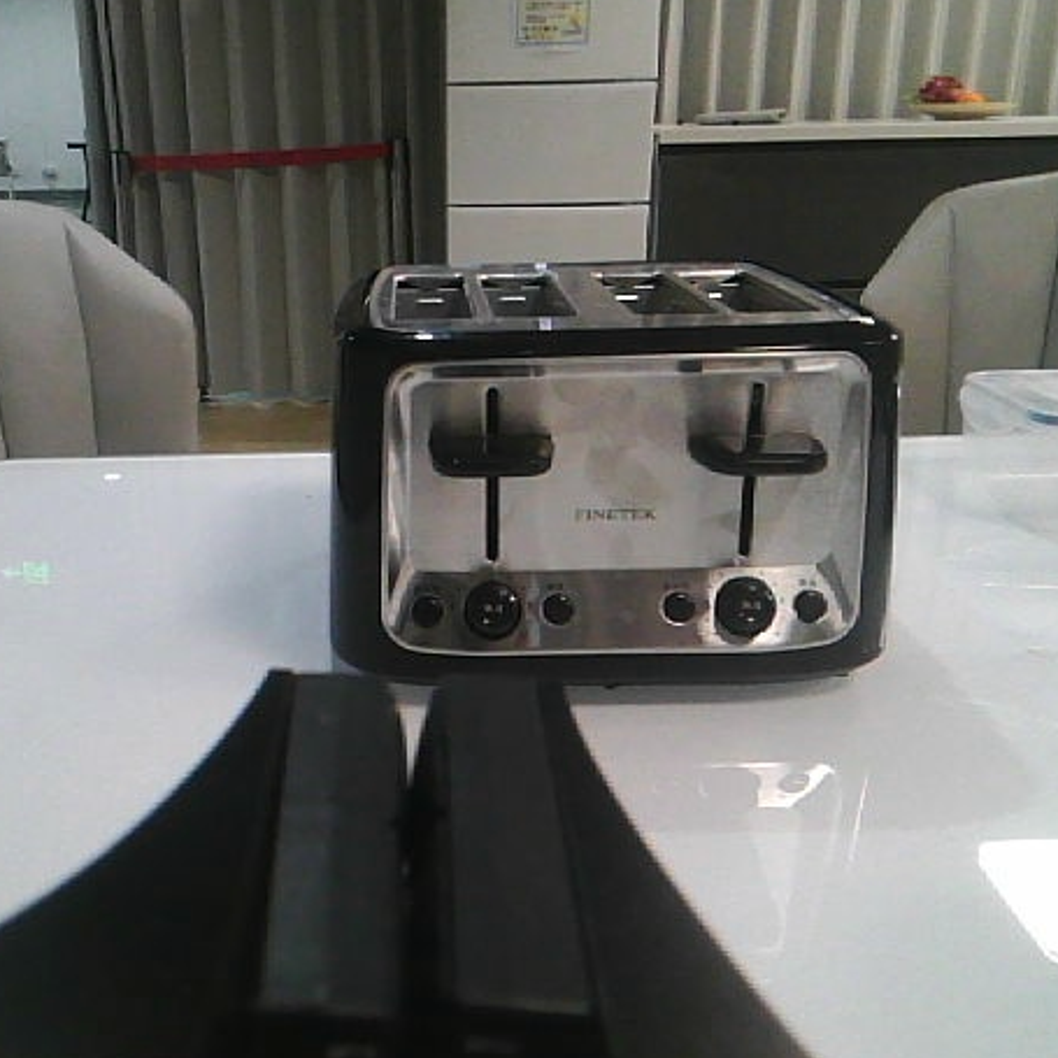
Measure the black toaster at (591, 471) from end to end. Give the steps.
True size: about 24.7 cm
Endpoints: (335, 468), (893, 476)
Size in the image = sqrt((893 - 335)^2 + (476 - 468)^2) = 558 px
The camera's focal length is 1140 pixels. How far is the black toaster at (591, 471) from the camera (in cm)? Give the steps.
Distance from the camera = focal length * true size / size in the image = 1140 * 24.7 / 558 = 50.5 cm
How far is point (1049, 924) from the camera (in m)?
0.386
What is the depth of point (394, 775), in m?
0.100
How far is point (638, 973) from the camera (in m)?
0.074
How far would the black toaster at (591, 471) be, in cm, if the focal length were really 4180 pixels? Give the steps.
Distance from the camera = focal length * true size / size in the image = 4180 * 24.7 / 558 = 185.0 cm
